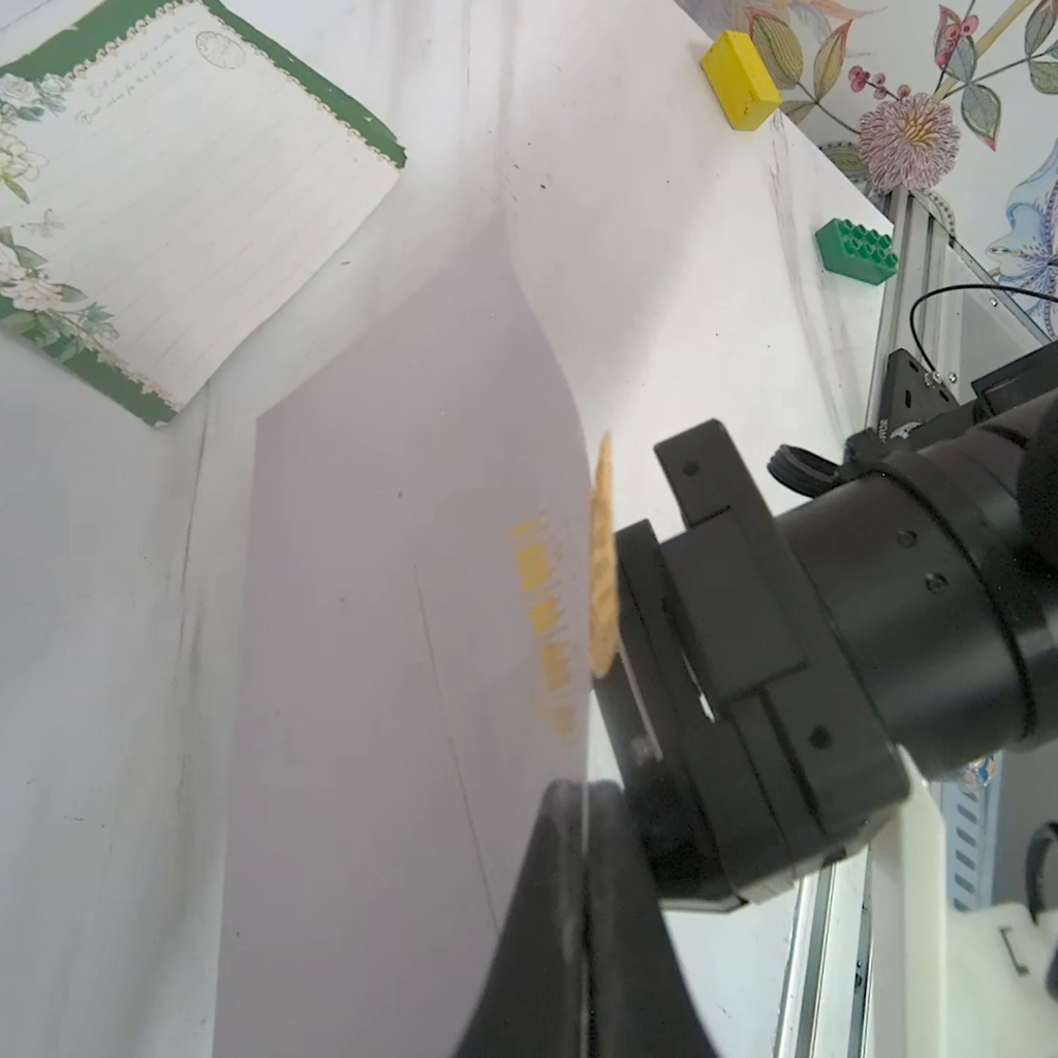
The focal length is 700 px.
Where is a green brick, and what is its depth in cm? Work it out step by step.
Location: (858, 252)
Edge pixels: (815, 237), (896, 267)
Size in the image = √((896 − 815)² + (267 − 237)²) = 86 px
Real size ≈ 6.9 cm
Depth = focal length × real size ÷ size in the image = 700 × 6.9 ÷ 86 = 56.2 cm
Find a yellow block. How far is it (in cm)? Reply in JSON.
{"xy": [747, 93], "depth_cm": 50.8}
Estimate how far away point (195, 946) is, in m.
0.198
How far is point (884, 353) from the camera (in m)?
0.523
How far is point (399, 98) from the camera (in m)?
0.357
